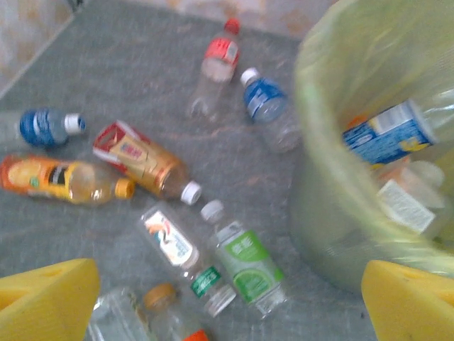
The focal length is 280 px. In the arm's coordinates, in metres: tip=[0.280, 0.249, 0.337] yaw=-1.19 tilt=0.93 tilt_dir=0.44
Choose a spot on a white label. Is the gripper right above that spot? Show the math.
White label: pixel (407, 211)
Going straight down, the gripper lands at: (249, 298)
Error right in the image ≈ 0.174 m
Error up in the image ≈ 0.081 m
Image right, in the arm's axes = (cos(yaw), sin(yaw)) = (cos(-1.19), sin(-1.19)) = (0.372, -0.928)
Image up, in the arm's axes = (-sin(yaw), cos(yaw)) = (0.928, 0.372)
Move = error right × image right + error up × image up = 0.174 × (0.372, -0.928) + 0.081 × (0.928, 0.372) = (0.140, -0.131) m
Goal = tip + move = (0.280, 0.249) + (0.140, -0.131) = (0.420, 0.118) m
Distance to move = √(0.140² + (-0.131)²) = 0.192 m
Lined up (within 0.02 m)? 0.192 ≥ 0.02, so no
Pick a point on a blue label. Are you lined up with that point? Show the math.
Blue label: pixel (264, 89)
Going straight down, the gripper lands at: (249, 298)
Error right in the image ≈ 0.035 m
Error up in the image ≈ 0.307 m
Image right, in the arm's axes = (cos(yaw), sin(yaw)) = (cos(-1.19), sin(-1.19)) = (0.372, -0.928)
Image up, in the arm's axes = (-sin(yaw), cos(yaw)) = (0.928, 0.372)
Move = error right × image right + error up × image up = 0.035 × (0.372, -0.928) + 0.307 × (0.928, 0.372) = (0.298, 0.082) m
Goal = tip + move = (0.280, 0.249) + (0.298, 0.082) = (0.578, 0.331) m
Distance to move = √(0.298² + 0.082²) = 0.309 m
Lined up (within 0.02 m)? 0.309 ≥ 0.02, so no
